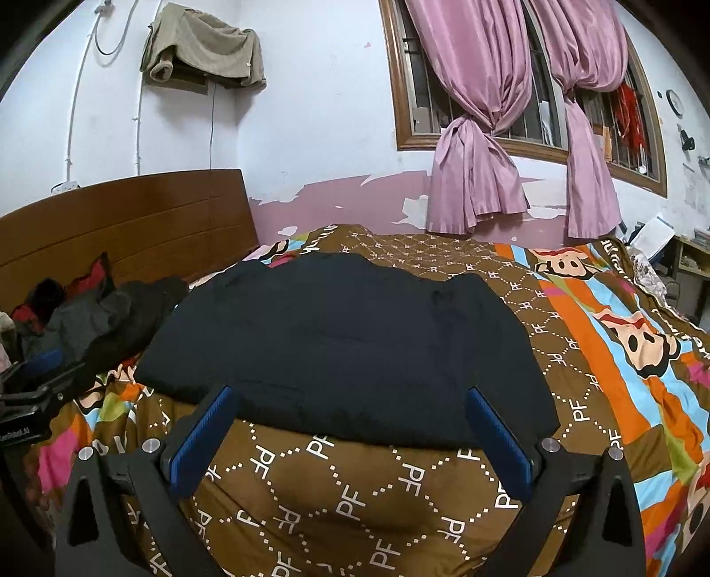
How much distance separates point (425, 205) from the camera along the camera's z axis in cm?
121.7

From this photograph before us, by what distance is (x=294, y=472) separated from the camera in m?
0.25

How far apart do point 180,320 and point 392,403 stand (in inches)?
11.95

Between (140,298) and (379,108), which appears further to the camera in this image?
(379,108)

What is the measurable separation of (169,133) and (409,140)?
3.707ft

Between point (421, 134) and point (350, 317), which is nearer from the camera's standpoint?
point (350, 317)

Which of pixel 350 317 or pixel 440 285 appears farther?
pixel 440 285

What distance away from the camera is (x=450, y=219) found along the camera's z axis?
114.5 centimetres

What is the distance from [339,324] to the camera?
0.29 meters

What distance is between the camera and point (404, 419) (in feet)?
0.75

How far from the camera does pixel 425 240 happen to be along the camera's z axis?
1.12 metres

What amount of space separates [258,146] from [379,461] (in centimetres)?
158.4

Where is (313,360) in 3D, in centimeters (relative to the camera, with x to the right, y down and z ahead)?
(-3.6, 5.0, 26.1)

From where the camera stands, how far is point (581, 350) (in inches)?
12.81

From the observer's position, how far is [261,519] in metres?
0.21

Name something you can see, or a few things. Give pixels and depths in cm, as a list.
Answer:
- large black garment (351,342): 27.6 cm
- brown patterned quilt (355,497): 22.7 cm

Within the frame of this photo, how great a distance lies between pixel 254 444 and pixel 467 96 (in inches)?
56.92

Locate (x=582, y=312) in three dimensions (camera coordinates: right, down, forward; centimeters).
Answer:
(48.0, 0.6, 41.3)
